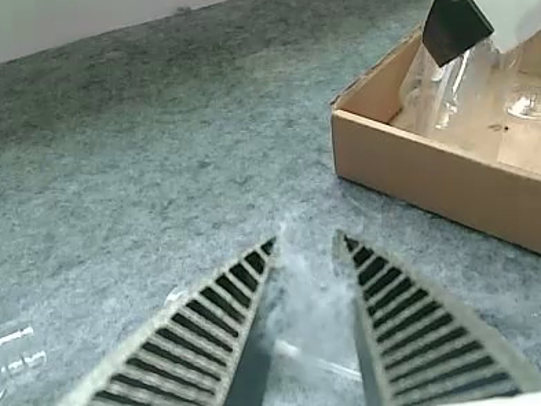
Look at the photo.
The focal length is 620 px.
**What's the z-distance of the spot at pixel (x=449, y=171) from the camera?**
approximately 269 millimetres

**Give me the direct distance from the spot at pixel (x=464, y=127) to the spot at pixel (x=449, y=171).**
approximately 82 millimetres

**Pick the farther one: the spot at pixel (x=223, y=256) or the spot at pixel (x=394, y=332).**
the spot at pixel (x=223, y=256)

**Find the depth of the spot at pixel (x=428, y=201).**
approximately 290 millimetres

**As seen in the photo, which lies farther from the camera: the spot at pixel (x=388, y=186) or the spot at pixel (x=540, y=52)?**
the spot at pixel (x=540, y=52)

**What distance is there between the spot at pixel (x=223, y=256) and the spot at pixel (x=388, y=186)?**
approximately 86 millimetres

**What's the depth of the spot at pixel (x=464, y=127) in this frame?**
approximately 340 millimetres

